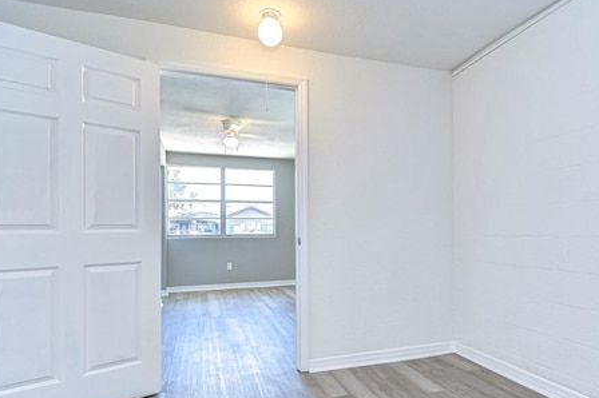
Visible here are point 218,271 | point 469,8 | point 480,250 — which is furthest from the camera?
point 218,271

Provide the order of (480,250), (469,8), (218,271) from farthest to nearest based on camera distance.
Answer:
(218,271), (480,250), (469,8)

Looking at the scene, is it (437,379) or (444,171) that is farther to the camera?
(444,171)

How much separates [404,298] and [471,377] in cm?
75

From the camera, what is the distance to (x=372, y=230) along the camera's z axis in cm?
294

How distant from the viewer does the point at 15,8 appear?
8.28ft

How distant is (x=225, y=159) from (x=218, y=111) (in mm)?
2501

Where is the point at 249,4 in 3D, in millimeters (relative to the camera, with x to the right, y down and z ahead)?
(-277, -1143, 2387)

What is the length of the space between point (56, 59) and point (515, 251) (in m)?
2.99

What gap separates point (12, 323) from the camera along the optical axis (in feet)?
6.76

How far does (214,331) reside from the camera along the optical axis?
3.99 metres

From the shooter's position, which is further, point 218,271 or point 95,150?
point 218,271

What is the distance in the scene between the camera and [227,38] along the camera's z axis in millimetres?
2790

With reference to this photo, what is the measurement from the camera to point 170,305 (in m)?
5.49

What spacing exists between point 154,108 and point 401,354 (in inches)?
98.8

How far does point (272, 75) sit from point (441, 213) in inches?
68.1

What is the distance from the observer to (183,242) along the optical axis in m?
6.69

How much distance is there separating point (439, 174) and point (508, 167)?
0.64 m

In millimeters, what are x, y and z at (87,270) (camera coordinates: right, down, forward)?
(-1165, 411, 2254)

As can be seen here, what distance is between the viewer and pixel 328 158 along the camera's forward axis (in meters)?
2.90

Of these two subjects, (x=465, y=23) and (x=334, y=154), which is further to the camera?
(x=334, y=154)

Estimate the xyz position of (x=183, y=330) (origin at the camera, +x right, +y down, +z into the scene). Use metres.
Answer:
(-1.19, 1.40, 4.07)

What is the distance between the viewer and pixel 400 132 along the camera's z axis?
3.04m
